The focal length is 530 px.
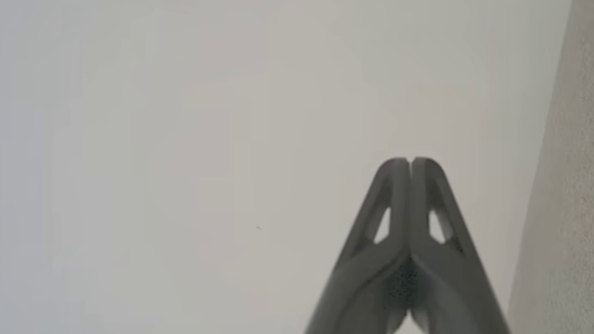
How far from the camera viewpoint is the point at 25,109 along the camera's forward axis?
60.9 cm

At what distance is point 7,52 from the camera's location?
57.2 centimetres

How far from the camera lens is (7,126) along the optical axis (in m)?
0.62

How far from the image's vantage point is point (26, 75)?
586 millimetres

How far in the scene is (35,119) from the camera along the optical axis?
0.61m

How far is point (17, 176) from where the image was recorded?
0.66 m

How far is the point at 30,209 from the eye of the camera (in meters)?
0.68

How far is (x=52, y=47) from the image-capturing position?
0.57 meters
